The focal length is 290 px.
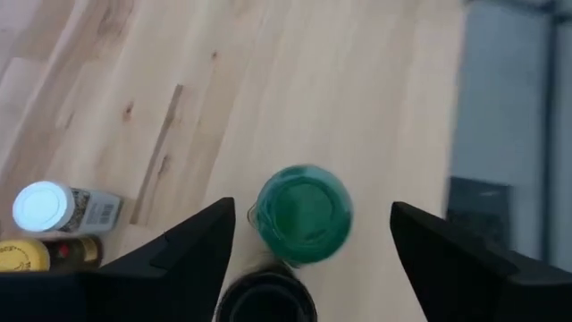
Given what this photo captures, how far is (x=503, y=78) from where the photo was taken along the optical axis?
3.576 feet

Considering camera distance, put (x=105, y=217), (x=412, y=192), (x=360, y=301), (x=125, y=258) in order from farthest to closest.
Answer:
(x=105, y=217) > (x=412, y=192) > (x=360, y=301) > (x=125, y=258)

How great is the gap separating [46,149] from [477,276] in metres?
0.472

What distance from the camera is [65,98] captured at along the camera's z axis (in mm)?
388

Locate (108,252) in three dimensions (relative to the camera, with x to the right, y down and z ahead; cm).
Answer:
(-21.9, 10.9, 35.3)

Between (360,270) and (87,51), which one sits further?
(87,51)

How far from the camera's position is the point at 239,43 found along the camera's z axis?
42.7 cm

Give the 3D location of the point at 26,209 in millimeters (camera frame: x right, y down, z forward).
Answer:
(-233, 41, 257)

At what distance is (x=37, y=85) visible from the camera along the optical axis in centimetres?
38.9

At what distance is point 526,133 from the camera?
1.053m

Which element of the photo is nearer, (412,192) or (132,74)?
(412,192)

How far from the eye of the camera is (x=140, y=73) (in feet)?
1.328

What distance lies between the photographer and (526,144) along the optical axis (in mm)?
1042

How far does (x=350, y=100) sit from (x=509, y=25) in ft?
4.293

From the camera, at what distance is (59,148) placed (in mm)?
374

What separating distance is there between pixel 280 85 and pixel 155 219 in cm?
23.8

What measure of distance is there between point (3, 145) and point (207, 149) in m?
0.258
